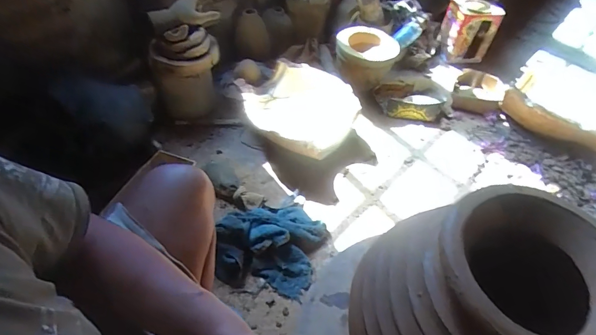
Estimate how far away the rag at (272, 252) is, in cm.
92.5
